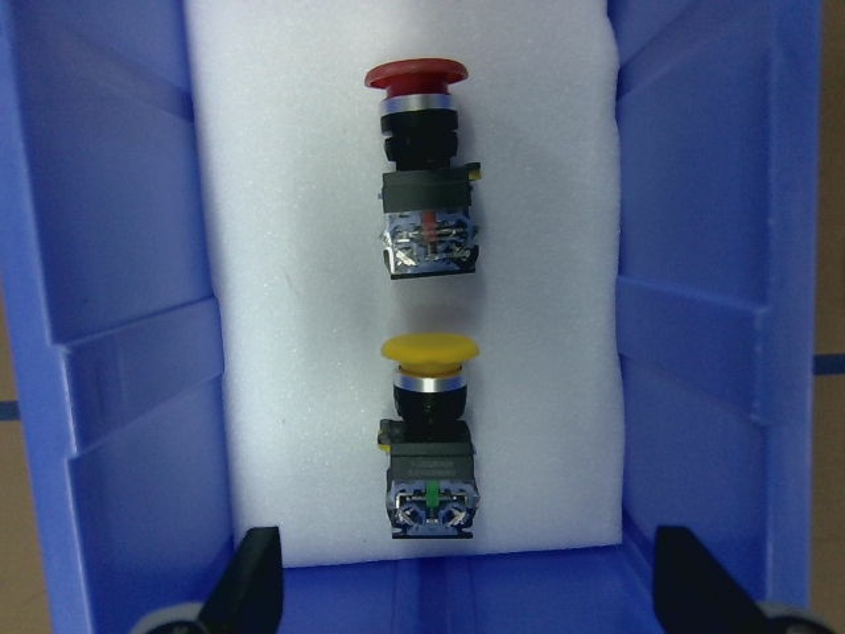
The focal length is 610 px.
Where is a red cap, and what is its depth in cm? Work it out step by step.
Pixel: (427, 75)
Edges: (364, 80), (467, 73)
Span in the image = sqrt((467 - 364)^2 + (80 - 73)^2) = 103 px
Actual span: about 3.7 cm
Distance from the camera = focal length * actual span / span in the image = 610 * 3.7 / 103 = 21.9 cm
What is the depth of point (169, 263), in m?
0.222
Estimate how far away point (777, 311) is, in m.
0.151
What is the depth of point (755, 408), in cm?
15.6
